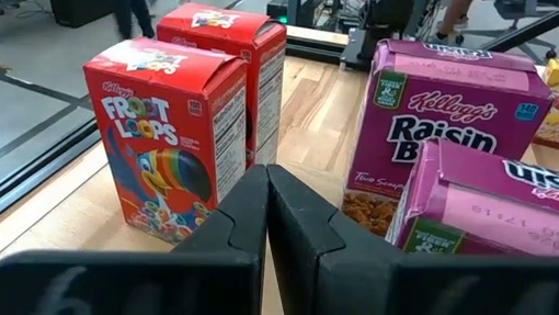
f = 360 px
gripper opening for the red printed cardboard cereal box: 8.1cm
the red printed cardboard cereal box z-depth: 17.9cm
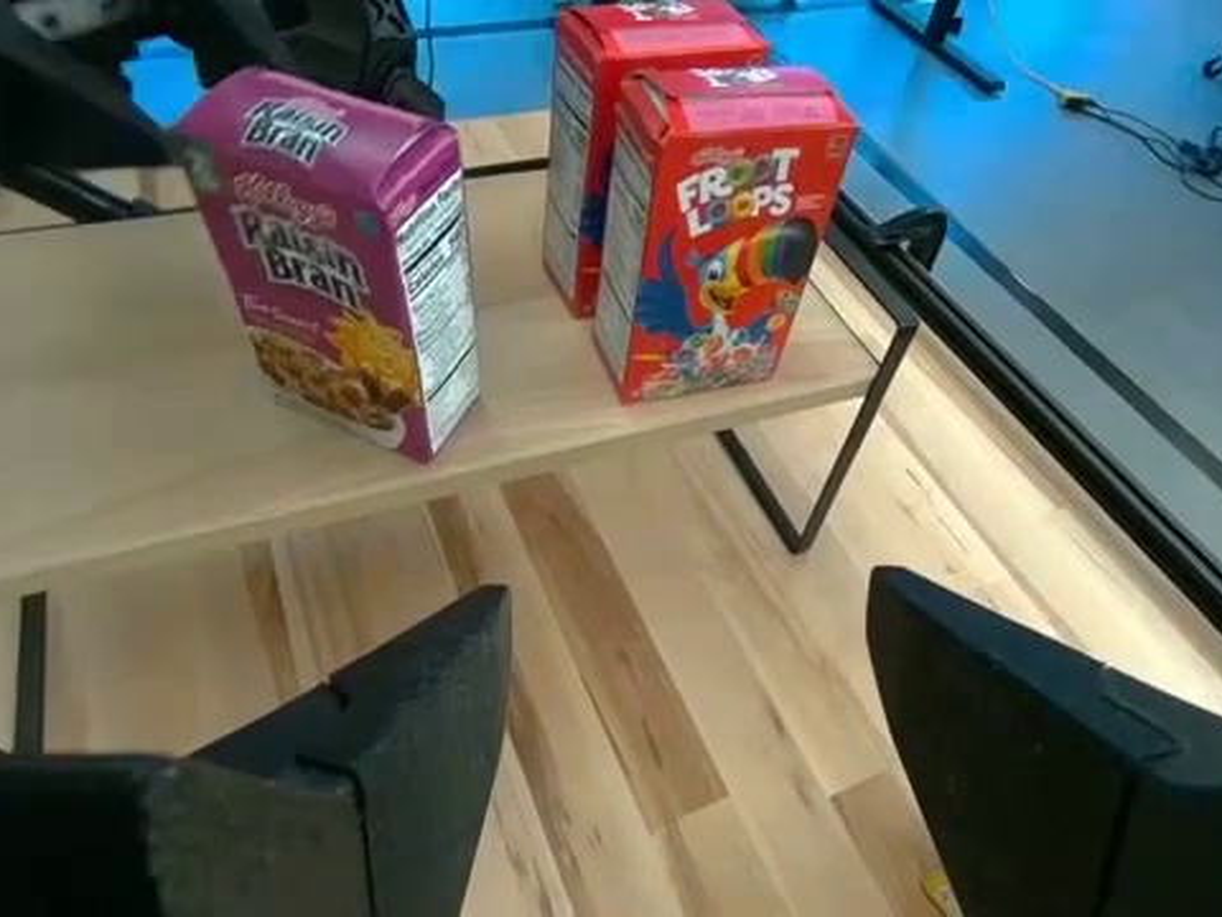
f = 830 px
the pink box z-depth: 24.9cm
